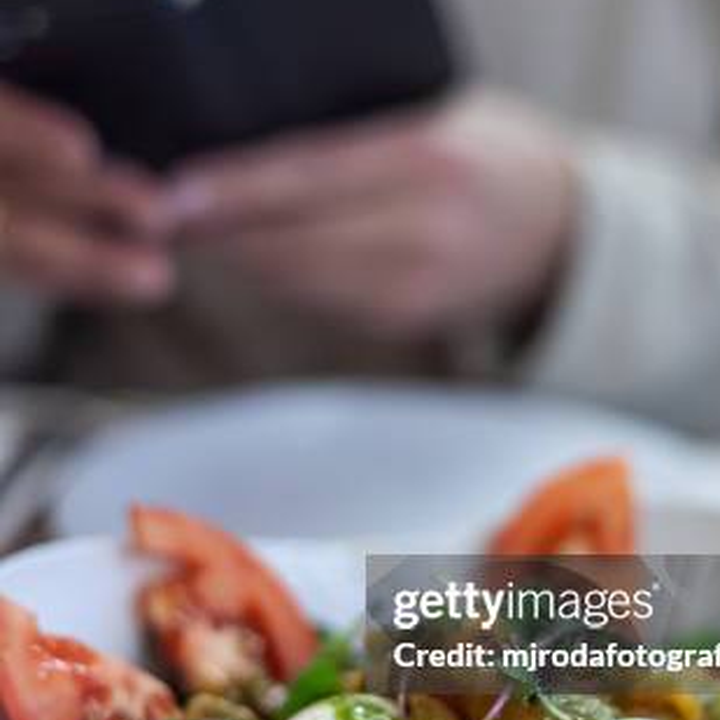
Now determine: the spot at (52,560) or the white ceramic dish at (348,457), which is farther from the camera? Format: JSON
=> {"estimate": "white ceramic dish at (348,457)"}
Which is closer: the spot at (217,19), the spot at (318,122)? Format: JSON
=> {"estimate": "spot at (217,19)"}
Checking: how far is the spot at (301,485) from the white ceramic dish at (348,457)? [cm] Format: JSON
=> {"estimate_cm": 3.8}
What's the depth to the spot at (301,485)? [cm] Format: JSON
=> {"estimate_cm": 98.5}
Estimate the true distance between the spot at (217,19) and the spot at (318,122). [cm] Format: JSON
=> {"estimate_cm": 16.2}
